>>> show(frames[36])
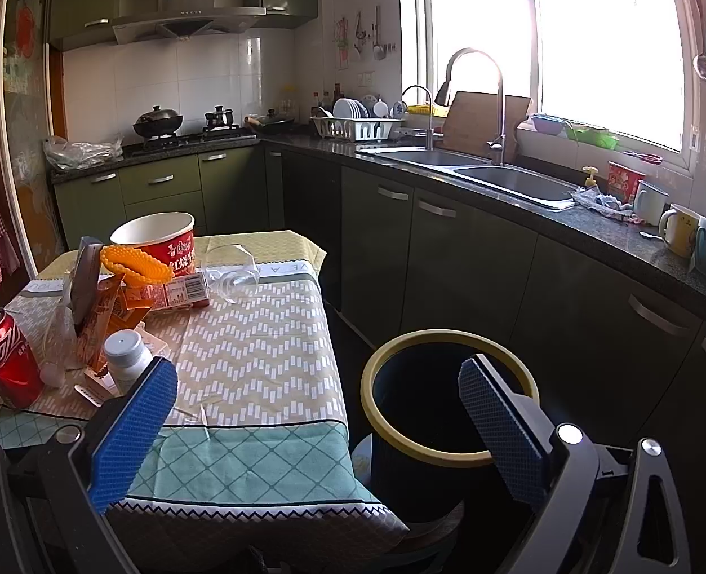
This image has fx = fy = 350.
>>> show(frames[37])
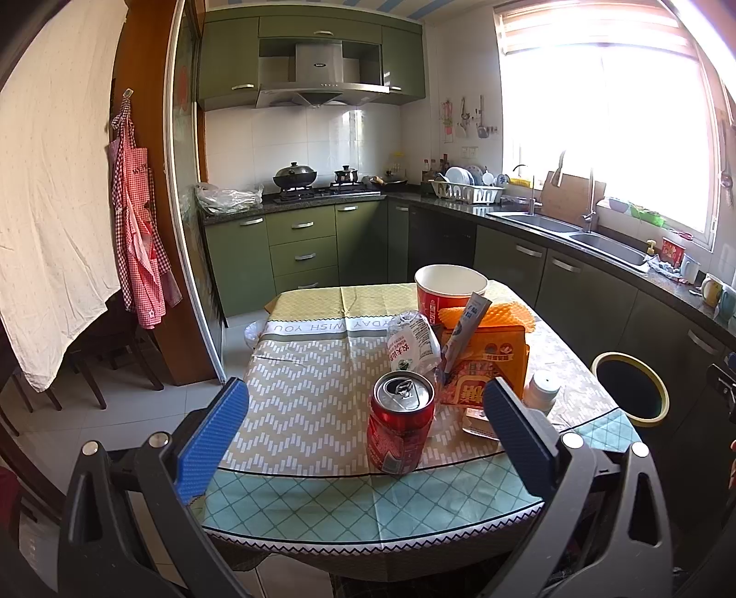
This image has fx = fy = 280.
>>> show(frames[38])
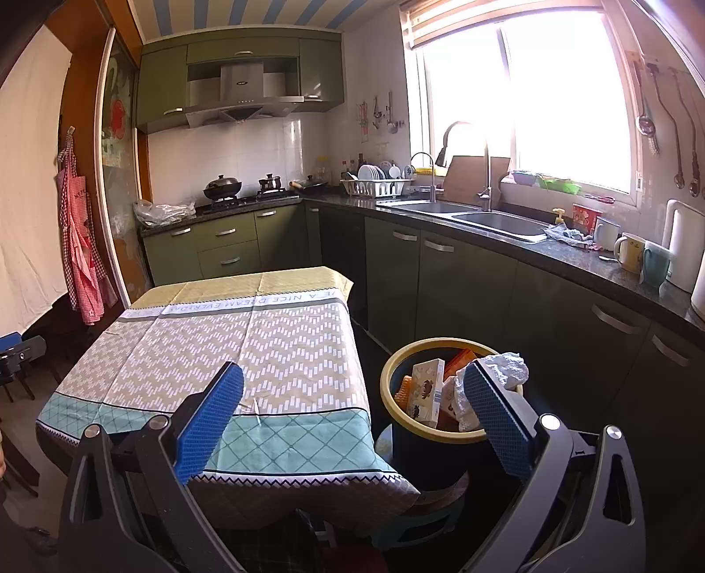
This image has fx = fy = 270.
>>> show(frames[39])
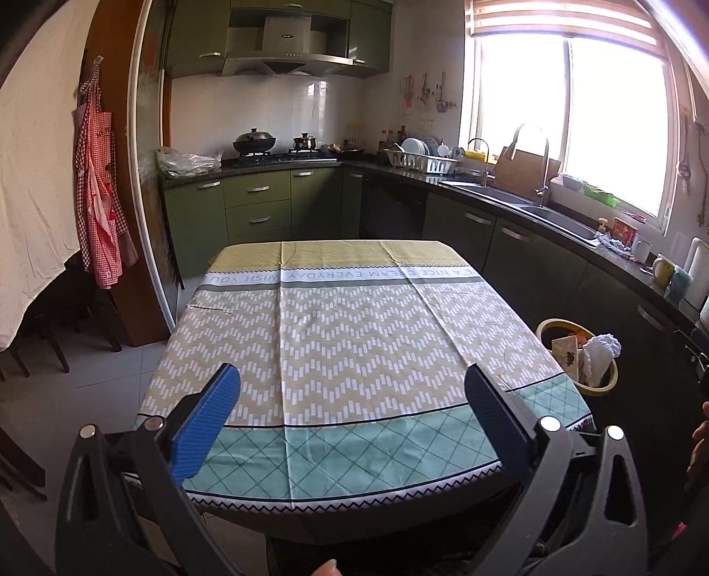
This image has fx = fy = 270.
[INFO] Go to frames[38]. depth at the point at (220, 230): 176 cm
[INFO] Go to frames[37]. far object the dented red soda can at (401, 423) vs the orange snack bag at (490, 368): the orange snack bag
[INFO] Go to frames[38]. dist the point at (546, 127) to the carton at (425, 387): 132 cm
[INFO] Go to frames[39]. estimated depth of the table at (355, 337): 38 cm
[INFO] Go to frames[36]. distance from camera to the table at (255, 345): 40 cm
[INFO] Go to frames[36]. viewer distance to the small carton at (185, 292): 41 cm
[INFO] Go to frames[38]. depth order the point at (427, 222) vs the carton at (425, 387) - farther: the point at (427, 222)
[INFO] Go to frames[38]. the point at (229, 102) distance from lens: 153 cm
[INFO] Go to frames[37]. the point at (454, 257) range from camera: 143 cm
